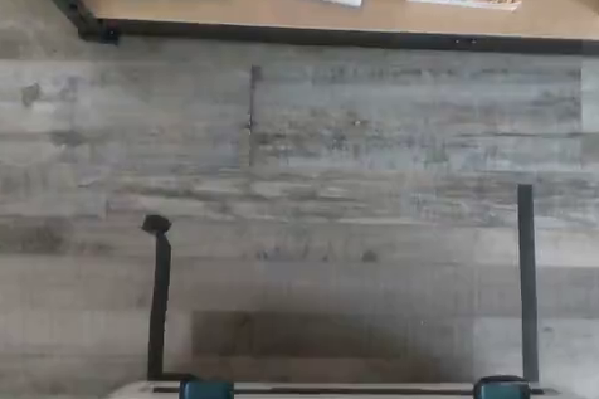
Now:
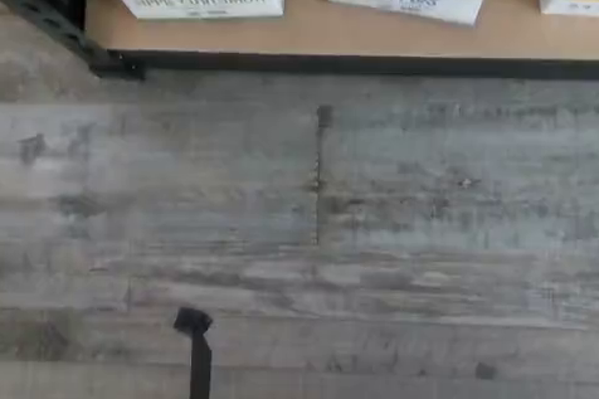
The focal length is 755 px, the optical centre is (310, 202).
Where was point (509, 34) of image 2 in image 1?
[384, 14]
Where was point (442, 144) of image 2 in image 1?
[340, 95]
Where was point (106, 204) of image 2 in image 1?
[89, 137]
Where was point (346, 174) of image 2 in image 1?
[271, 116]
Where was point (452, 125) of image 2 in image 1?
[348, 81]
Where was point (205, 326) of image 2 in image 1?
[166, 228]
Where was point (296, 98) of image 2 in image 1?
[234, 60]
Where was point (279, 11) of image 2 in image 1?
out of view
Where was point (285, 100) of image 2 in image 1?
[226, 61]
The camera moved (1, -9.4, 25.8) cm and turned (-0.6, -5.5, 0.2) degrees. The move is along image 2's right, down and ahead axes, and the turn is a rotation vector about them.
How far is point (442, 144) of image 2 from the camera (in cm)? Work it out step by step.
In image 1: (340, 95)
Lens distortion: small
With the camera's turn undone = (340, 95) rotated by (0.6, 5.5, -0.2) degrees = (413, 86)
Parallax in y = 86 - 144 = -58 px
Pixels from centre = 86 - 202 = -116 px
Depth = (focal length × move down - pixels from centre × move ahead) / parallax = (755 × (-9.4) - (-116) × 25.8) / (-58) = (-7097 - (-2992.8)) / (-58) = -4104.2 / (-58) = 70.8 cm
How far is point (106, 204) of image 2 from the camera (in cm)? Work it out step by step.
In image 1: (89, 137)
Lens distortion: small
With the camera's turn undone = (89, 137) rotated by (0.6, 5.5, -0.2) degrees = (165, 131)
Parallax in y = 131 - 204 = -73 px
Pixels from centre = 131 - 202 = -71 px
Depth = (focal length × move down - pixels from centre × move ahead) / parallax = (755 × (-9.4) - (-71) × 25.8) / (-73) = (-7097 - (-1831.8)) / (-73) = -5265.2 / (-73) = 72.1 cm
